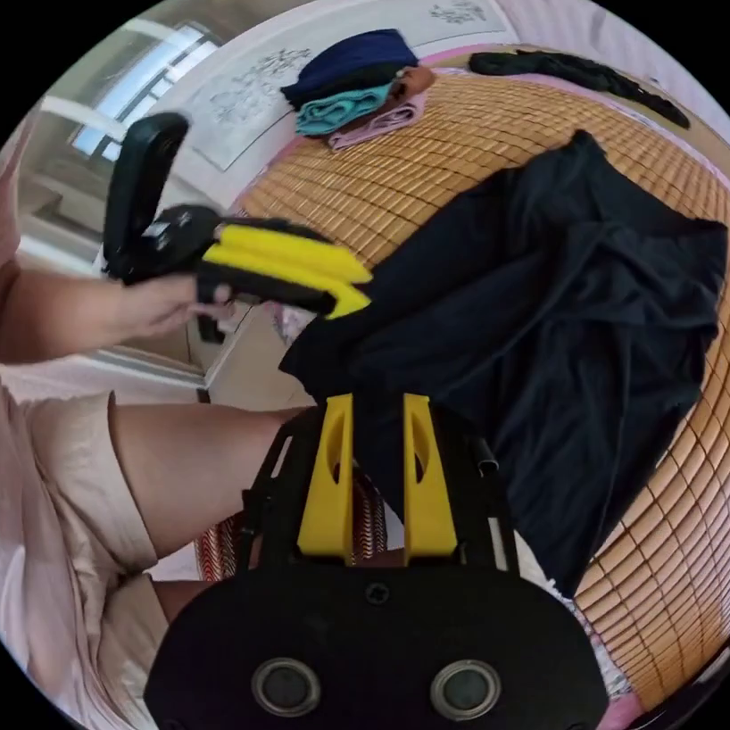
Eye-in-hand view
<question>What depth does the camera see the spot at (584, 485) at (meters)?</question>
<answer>Depth: 0.171 meters.</answer>
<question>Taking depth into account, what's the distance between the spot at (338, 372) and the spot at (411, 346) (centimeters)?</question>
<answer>Estimated: 11.0 centimeters.</answer>
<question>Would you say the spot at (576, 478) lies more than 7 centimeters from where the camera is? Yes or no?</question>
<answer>yes</answer>
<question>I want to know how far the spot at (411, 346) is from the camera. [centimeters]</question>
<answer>29.6 centimeters from the camera.</answer>
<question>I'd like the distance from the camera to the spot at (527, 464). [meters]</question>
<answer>Close to 0.206 meters.</answer>
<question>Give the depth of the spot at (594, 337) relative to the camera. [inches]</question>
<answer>The depth is 7.8 inches.</answer>
